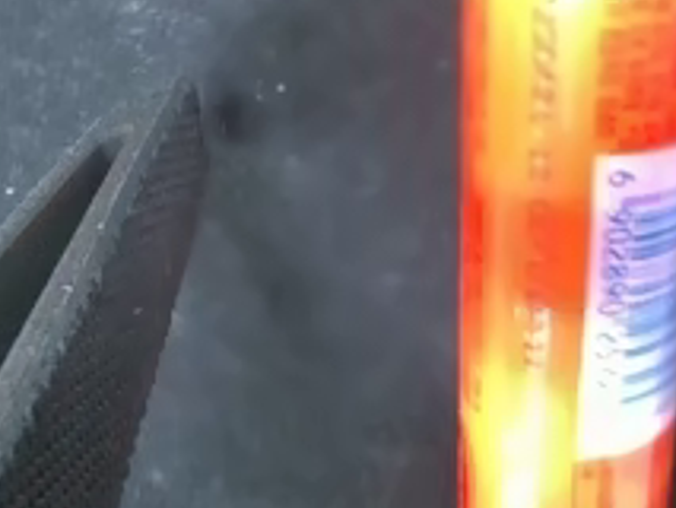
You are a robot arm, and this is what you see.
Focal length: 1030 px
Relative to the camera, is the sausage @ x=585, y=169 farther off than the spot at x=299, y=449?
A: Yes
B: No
B
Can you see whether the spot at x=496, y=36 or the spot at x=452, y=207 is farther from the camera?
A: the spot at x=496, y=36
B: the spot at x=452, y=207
B
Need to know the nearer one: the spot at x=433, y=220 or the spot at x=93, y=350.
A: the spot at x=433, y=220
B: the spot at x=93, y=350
B
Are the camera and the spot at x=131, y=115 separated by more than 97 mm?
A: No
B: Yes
B
